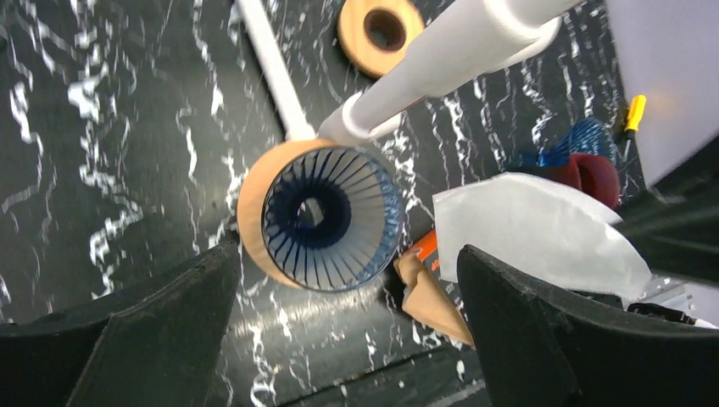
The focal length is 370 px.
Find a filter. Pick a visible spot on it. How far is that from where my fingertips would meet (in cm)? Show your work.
Where the fingertips would meet: pixel (347, 250), depth ≈ 14.9 cm
Filter: pixel (331, 208), depth ≈ 30.4 cm
Ahead = object depth - fingertip depth = 30.4 - 14.9 = 15.5 cm
Right of the fingertips ≈ -1.6 cm
Down from the fingertips ≈ -1.7 cm
Total distance = √(ahead² + right² + down²) = √(15.5² + (-1.6)² + (-1.7)²) = 15.7 cm
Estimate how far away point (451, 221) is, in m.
0.194
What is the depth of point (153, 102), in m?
0.387
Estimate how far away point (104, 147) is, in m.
0.367
